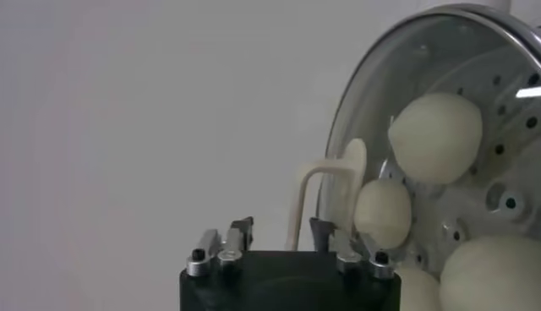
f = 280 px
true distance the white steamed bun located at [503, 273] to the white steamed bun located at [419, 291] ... 3.0 inches.
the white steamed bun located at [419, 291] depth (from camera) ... 8.1 inches.
